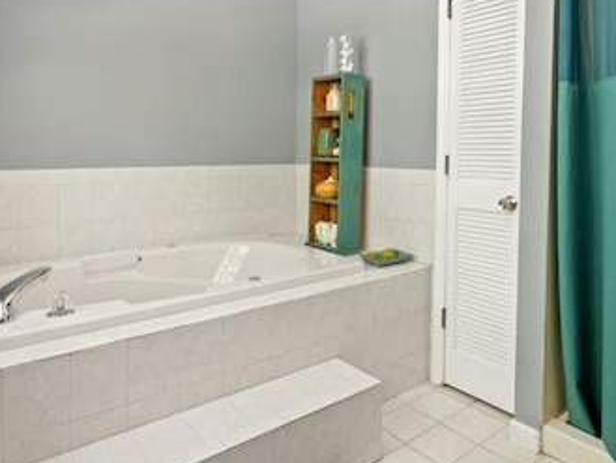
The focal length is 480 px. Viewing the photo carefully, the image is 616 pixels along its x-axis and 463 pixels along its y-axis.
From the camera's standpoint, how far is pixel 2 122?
2582 millimetres

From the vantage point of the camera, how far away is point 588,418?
5.93ft

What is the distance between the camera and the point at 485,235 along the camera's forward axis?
6.92 feet

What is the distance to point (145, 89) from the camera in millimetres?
2884

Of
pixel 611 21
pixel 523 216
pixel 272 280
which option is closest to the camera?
pixel 611 21

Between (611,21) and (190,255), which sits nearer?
(611,21)

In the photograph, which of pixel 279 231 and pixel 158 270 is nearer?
pixel 158 270

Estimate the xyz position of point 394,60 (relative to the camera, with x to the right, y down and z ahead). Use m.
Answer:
(0.49, -0.96, 2.54)

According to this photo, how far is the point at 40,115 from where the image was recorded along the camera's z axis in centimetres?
266

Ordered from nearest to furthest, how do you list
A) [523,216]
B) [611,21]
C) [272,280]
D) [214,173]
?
[611,21] → [523,216] → [272,280] → [214,173]

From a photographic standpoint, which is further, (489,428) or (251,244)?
(251,244)

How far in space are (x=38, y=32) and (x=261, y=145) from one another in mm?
1365

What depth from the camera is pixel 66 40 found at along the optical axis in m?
2.64

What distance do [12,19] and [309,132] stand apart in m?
1.66

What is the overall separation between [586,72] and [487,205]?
28.1 inches

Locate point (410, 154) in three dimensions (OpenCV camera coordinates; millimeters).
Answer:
(568, -422, 2500)

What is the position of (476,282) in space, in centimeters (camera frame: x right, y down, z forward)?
(80, 23, 220)

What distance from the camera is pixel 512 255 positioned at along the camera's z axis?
79.0 inches

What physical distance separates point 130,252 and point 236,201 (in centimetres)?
73

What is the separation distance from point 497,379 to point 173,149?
7.27 ft

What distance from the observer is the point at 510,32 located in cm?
187

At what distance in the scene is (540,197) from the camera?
176 cm

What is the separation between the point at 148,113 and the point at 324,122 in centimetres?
103
